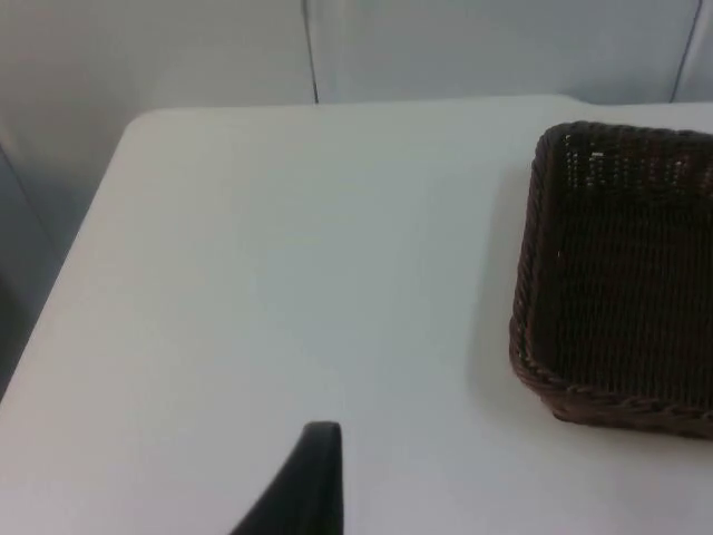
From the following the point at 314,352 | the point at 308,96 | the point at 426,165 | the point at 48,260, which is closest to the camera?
the point at 314,352

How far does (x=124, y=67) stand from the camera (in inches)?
29.55

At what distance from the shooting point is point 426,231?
0.625 m

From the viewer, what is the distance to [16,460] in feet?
1.595

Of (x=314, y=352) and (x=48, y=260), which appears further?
(x=48, y=260)

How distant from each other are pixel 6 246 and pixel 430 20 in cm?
64.9

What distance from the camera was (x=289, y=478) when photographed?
124 millimetres

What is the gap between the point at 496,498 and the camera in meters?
0.447

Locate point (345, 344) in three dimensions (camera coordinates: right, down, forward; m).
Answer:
(-0.012, 0.052, 0.539)

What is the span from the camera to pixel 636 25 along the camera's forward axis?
703mm

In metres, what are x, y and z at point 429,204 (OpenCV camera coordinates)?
(0.065, -0.072, 0.650)

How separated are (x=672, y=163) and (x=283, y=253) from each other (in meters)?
0.343

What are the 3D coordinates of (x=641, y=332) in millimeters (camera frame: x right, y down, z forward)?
(210, 40, 517)

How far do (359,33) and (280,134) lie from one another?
13.3 cm

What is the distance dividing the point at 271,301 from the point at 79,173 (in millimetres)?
427

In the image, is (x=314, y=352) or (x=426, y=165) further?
(x=426, y=165)

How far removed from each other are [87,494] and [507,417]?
0.962ft

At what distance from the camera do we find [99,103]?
0.785m

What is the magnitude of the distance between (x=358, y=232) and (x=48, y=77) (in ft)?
1.342

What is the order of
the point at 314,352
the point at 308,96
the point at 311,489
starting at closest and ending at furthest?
the point at 311,489
the point at 314,352
the point at 308,96

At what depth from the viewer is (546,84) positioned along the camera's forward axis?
757mm

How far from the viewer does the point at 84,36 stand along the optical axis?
2.376 feet

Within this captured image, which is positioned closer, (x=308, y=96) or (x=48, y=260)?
(x=308, y=96)
